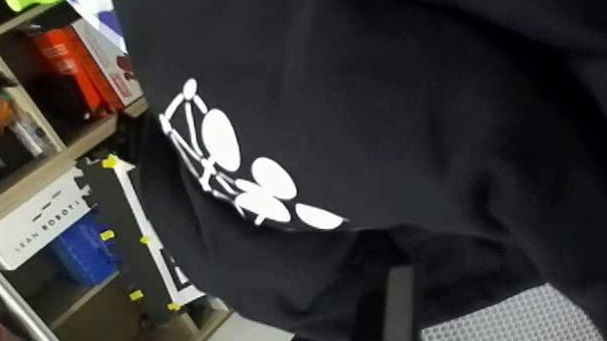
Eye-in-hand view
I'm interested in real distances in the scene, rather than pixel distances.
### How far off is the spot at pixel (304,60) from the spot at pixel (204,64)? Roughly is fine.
0.03 m

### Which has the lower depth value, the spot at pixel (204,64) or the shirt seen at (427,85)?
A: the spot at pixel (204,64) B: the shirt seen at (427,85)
B

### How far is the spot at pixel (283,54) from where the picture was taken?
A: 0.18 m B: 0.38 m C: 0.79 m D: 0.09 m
A

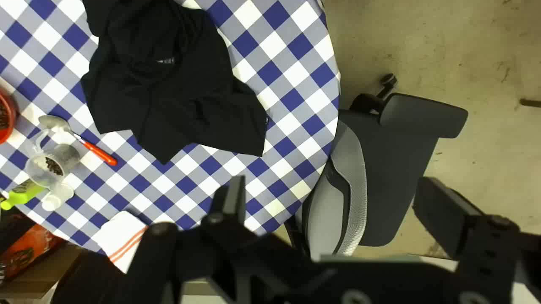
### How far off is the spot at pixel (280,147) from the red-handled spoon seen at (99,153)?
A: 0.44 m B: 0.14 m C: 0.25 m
A

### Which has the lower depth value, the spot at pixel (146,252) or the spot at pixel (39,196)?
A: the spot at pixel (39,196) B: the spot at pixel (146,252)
B

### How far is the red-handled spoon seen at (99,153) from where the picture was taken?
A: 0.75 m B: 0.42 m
A

